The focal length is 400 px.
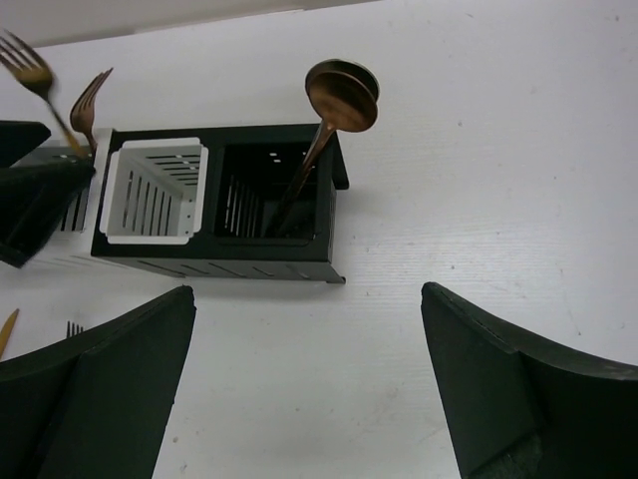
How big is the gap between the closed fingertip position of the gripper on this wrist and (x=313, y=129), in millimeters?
181

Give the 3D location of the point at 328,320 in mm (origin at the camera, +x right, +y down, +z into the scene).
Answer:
(8, 78, 393)

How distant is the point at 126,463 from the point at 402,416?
0.312m

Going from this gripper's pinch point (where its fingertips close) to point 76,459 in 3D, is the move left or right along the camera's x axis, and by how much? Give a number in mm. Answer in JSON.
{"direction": "left", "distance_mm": 44}

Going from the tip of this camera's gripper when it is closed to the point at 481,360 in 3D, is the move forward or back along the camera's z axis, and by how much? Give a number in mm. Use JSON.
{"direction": "back", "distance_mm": 56}

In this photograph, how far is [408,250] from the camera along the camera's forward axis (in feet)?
1.299

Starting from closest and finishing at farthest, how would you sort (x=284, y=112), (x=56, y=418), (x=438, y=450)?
(x=56, y=418) → (x=438, y=450) → (x=284, y=112)

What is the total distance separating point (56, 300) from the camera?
44.6 cm

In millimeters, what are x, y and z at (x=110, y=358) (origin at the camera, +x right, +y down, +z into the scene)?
(-49, 27, 90)

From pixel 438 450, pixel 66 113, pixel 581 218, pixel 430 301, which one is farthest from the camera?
pixel 66 113

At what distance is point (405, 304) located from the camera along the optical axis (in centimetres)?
38.5

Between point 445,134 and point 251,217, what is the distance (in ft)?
0.726

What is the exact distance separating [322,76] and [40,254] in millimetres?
274

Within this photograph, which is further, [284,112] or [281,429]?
[284,112]

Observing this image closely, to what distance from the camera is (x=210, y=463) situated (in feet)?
1.250

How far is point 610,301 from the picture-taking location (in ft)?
1.168

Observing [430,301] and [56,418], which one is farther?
[430,301]

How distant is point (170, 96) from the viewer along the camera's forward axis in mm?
483

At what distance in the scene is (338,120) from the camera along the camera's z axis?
0.857 ft

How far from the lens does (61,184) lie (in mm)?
278

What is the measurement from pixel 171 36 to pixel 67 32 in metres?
0.148

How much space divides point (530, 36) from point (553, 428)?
482 mm

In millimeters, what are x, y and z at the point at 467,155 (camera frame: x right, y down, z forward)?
(152, -90, 408)

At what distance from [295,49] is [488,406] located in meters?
0.470

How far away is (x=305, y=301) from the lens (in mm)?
401

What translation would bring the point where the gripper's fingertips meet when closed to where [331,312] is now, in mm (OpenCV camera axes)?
(16, 51, 245)

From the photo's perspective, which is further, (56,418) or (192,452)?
(192,452)
